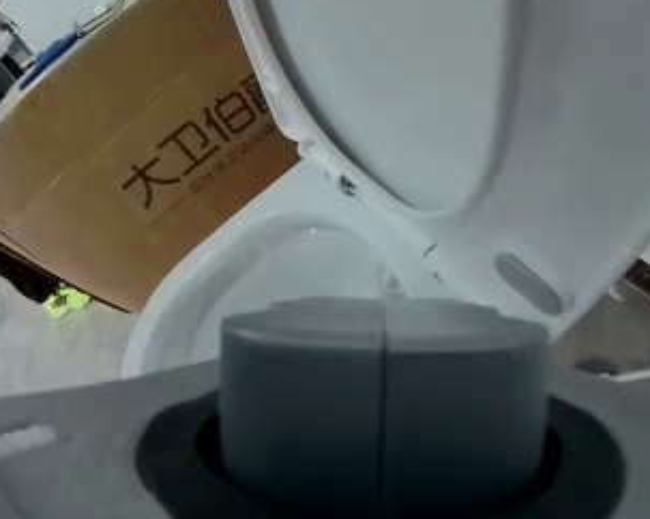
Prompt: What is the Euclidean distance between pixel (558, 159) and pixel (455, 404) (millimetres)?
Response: 77mm

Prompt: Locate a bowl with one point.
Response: (245, 279)

